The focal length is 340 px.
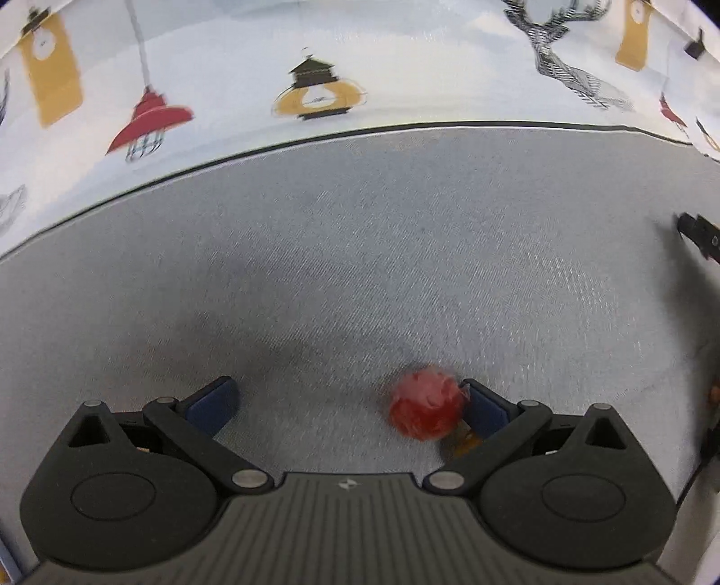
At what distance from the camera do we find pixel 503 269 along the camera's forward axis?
16.4 centimetres

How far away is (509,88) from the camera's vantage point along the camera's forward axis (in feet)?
0.684

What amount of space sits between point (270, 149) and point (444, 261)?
0.127 metres

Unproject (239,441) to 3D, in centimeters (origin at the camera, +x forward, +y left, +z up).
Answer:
(13.8, 5.1, -6.4)

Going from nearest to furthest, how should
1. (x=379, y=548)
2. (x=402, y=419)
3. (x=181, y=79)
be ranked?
1. (x=379, y=548)
2. (x=402, y=419)
3. (x=181, y=79)

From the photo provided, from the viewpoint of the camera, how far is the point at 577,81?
0.212 m

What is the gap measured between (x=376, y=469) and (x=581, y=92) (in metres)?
0.342

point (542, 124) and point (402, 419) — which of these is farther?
point (542, 124)

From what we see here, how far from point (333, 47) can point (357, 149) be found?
0.108m

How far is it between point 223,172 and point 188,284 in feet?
0.249

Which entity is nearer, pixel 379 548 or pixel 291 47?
pixel 379 548

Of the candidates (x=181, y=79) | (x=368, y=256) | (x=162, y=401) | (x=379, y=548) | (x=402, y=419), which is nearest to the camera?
(x=379, y=548)

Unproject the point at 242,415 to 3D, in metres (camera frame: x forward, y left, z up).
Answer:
(0.142, 0.050, -0.053)

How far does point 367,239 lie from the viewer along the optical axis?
0.557 feet

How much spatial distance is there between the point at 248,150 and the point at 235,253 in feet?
0.248

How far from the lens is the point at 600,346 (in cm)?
14.7

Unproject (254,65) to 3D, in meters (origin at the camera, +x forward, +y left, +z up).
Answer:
(0.204, 0.074, 0.182)

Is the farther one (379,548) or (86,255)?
(86,255)

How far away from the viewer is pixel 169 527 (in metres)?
0.041

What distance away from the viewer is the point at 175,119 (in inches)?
8.00

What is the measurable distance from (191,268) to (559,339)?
199 mm

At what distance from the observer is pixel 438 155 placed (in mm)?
189

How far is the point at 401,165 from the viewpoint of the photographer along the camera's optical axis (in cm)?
18.6
